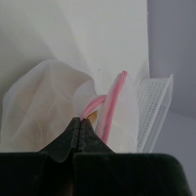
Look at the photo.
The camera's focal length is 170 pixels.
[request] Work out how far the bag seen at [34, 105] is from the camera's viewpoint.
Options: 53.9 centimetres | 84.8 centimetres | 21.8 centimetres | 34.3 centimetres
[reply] 21.8 centimetres
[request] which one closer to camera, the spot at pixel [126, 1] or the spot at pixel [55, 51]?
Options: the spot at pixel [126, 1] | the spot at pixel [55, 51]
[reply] the spot at pixel [55, 51]
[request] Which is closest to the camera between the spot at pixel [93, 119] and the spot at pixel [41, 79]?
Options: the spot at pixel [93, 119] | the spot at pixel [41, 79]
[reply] the spot at pixel [93, 119]
